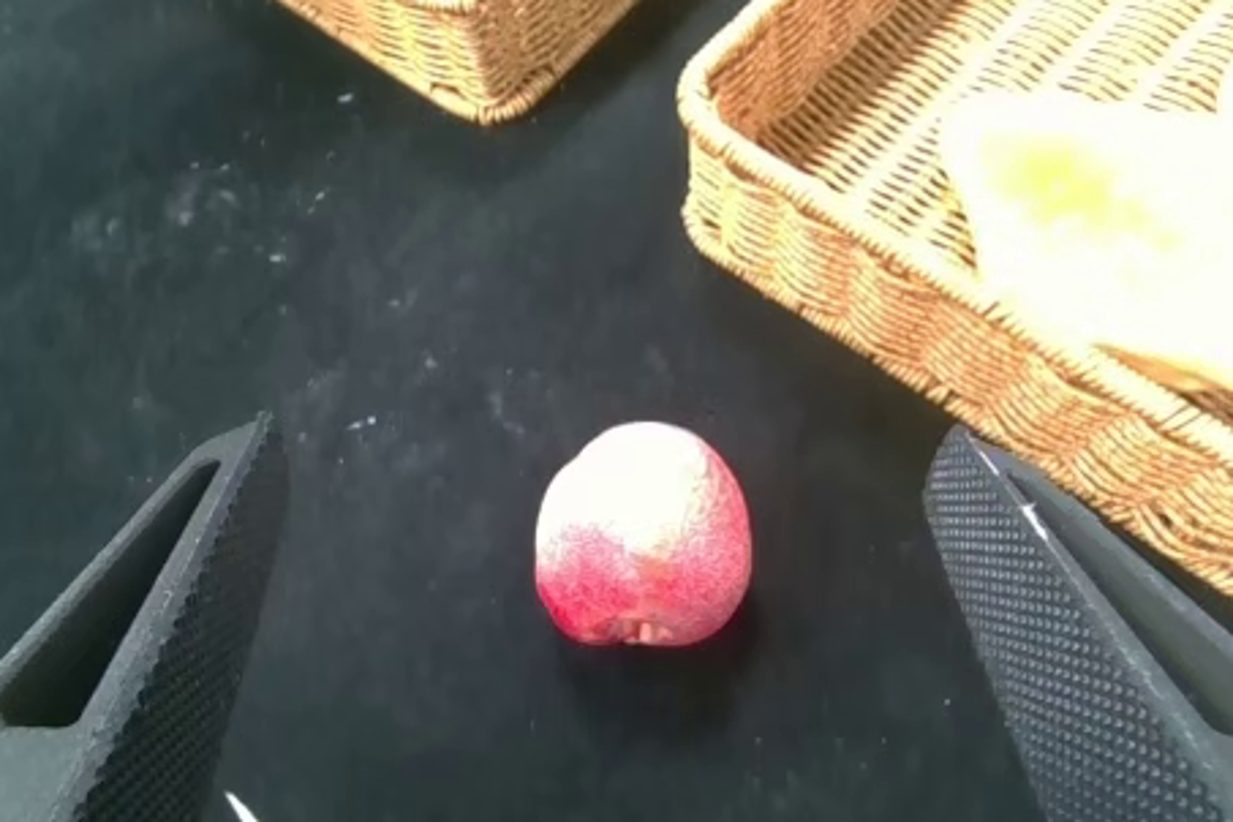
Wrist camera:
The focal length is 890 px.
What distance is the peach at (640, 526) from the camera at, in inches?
10.0 inches
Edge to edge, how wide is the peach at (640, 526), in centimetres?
6.4 centimetres
